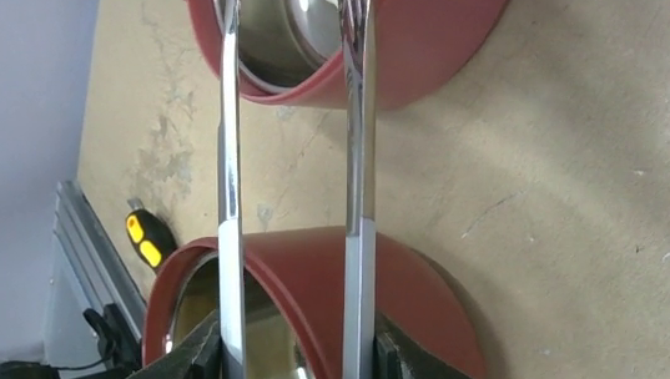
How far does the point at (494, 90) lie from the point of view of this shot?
Somewhere near 22.2 centimetres.
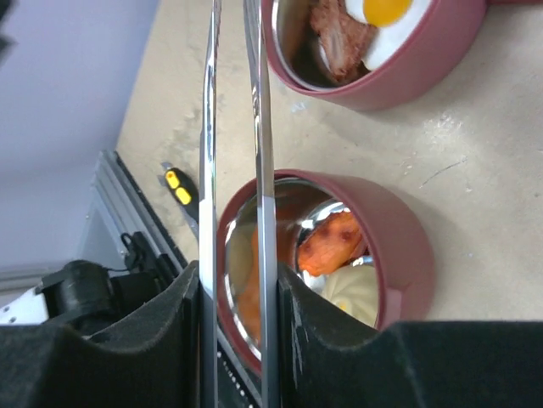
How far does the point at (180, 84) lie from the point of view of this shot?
Somewhere near 49.2 centimetres.
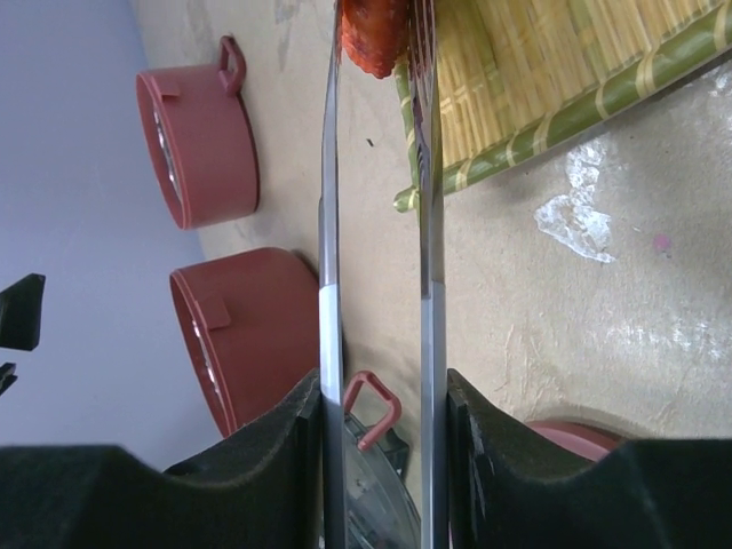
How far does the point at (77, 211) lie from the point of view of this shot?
Somewhere near 77.2 centimetres.
